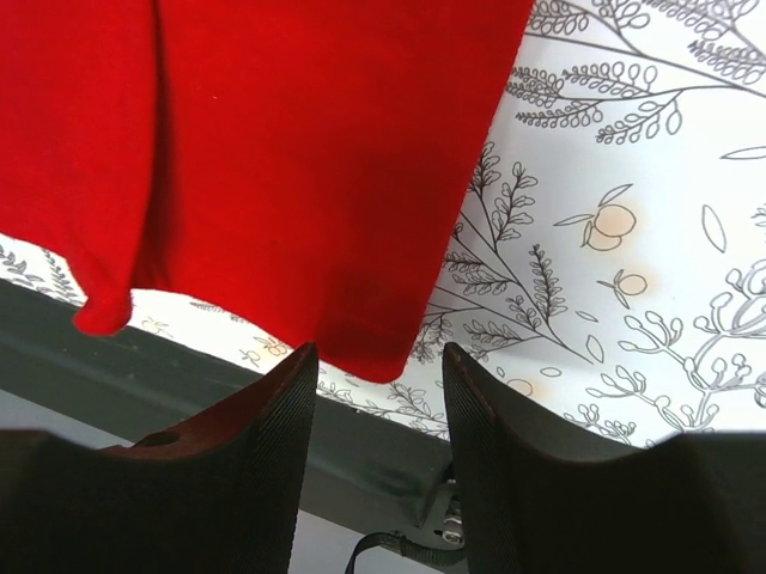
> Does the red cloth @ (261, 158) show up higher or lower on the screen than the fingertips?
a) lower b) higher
b
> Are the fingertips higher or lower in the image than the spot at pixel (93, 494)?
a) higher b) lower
a
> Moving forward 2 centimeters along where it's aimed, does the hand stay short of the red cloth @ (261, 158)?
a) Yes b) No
a
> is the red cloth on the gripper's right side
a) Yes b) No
b
